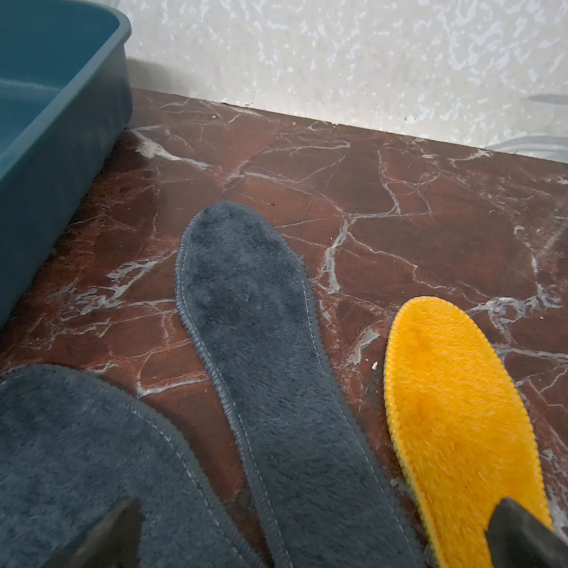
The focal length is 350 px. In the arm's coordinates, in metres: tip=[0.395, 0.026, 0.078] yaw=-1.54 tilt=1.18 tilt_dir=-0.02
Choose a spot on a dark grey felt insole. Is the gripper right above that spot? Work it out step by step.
Dark grey felt insole: at (343, 543)
Going straight down, the gripper lands at: (295, 555)
Error right in the picture ≈ 0.020 m
Error up in the picture ≈ 0.004 m
Picture right, in the arm's axes = (cos(yaw), sin(yaw)) = (cos(-1.54), sin(-1.54)) = (0.031, -1.000)
Picture up, in the arm's axes = (-sin(yaw), cos(yaw)) = (1.000, 0.031)
Move = error right · picture right + error up · picture up = 0.020 · (0.031, -1.000) + 0.004 · (1.000, 0.031) = (0.005, -0.020) m
Goal = tip + move = (0.395, 0.026) + (0.005, -0.020) = (0.400, 0.006) m
Length of the move = √(0.005² + (-0.020)²) = 0.021 m
Lined up (within 0.02 m)? 0.021 ≥ 0.02, so no
